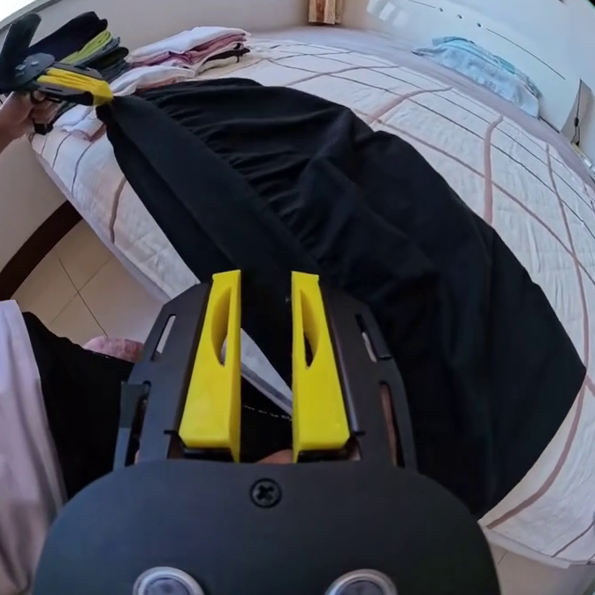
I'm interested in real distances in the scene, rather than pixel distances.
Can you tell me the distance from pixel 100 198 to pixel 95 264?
0.858 meters

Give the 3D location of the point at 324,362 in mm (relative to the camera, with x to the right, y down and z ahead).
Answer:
(9, 21, 80)

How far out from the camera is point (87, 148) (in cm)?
28.9

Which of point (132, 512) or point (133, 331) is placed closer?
point (132, 512)

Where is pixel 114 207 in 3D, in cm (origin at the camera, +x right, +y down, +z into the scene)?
(-23.6, -12.2, 25.7)

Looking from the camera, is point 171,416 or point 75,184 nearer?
point 171,416

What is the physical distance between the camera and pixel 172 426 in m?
0.057

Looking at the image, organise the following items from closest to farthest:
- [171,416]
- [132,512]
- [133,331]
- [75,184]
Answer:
1. [132,512]
2. [171,416]
3. [75,184]
4. [133,331]

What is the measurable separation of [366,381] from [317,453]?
27 mm

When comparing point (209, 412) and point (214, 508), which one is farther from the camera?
point (209, 412)

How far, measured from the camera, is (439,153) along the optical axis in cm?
28.0

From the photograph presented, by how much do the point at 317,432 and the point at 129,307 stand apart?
97.8 cm

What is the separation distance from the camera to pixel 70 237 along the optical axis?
937 millimetres

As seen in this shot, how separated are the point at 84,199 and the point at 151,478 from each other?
1.460ft

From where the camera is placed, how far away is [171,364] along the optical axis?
0.073 m

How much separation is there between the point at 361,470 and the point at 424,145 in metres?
0.381

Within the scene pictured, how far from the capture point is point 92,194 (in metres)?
0.274

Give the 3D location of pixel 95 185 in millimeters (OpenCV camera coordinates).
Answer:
(-294, -173, 269)

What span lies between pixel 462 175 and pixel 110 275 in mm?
1156

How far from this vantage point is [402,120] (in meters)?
0.321

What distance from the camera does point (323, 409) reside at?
0.067 metres

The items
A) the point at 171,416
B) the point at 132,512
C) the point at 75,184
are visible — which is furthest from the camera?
the point at 75,184

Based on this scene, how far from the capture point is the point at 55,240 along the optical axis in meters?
0.901
